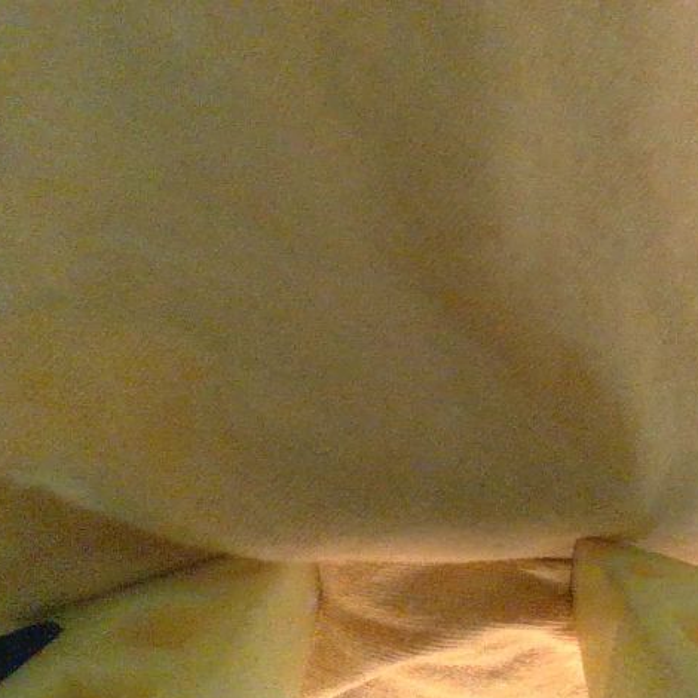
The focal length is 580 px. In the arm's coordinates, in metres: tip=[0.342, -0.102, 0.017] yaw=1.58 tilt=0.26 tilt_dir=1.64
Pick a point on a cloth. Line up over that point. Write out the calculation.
Cloth: pixel (415, 297)
Going straight down, the gripper lands at: (441, 568)
Error right in the picture ≈ -0.004 m
Error up in the picture ≈ 0.046 m
Picture right, in the arm's axes = (cos(yaw), sin(yaw)) = (cos(1.58), sin(1.58)) = (-0.009, 1.000)
Picture up, in the arm's axes = (-sin(yaw), cos(yaw)) = (-1.000, -0.009)
Move = error right · picture right + error up · picture up = -0.004 · (-0.009, 1.000) + 0.046 · (-1.000, -0.009) = (-0.046, -0.004) m
New position = tip + move = (0.342, -0.102) + (-0.046, -0.004) = (0.296, -0.106) m
Length of the move = √((-0.046)² + (-0.004)²) = 0.046 m
Lined up to begin with (within 0.02 m)? 0.046 ≥ 0.02, so no
